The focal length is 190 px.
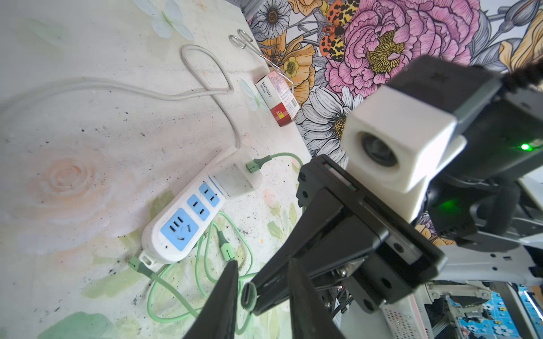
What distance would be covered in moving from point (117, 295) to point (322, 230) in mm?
206

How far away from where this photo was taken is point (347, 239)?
116 mm

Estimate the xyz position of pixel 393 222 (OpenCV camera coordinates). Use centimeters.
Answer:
(8.1, 3.5, 12.1)

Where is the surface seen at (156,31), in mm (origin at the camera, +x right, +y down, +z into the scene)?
(-186, -213, 326)

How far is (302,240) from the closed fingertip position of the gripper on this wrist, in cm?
3.6

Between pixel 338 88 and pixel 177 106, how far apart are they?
0.540 meters

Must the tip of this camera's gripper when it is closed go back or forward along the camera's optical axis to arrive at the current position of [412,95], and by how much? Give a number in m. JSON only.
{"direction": "back", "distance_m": 0.020}

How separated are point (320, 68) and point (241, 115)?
38.5 cm

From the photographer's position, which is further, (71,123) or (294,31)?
(294,31)

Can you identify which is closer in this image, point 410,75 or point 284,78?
point 410,75

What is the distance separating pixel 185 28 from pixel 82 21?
181 millimetres

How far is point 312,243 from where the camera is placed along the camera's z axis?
12.3 cm

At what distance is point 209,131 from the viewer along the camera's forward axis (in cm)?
34.5

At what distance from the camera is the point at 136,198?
0.734 ft

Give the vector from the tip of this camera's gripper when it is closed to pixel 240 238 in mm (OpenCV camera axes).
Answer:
(-43, 66, 223)

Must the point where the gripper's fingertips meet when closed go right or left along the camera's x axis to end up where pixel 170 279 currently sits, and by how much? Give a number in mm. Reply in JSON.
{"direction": "left", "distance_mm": 112}

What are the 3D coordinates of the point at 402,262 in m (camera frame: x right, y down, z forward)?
(0.088, 0.060, 0.123)

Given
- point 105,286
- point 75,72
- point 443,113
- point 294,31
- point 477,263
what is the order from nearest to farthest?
point 443,113
point 105,286
point 75,72
point 477,263
point 294,31

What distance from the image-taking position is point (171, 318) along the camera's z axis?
0.210m

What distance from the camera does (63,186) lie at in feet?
0.591

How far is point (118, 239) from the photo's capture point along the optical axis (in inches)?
7.83

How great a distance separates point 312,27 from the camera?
0.625 metres

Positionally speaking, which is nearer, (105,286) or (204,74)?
(105,286)

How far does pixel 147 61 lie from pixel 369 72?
599mm

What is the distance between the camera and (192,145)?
12.10 inches

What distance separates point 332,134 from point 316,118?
8.3 centimetres

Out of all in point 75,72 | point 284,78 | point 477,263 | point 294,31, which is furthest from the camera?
point 294,31
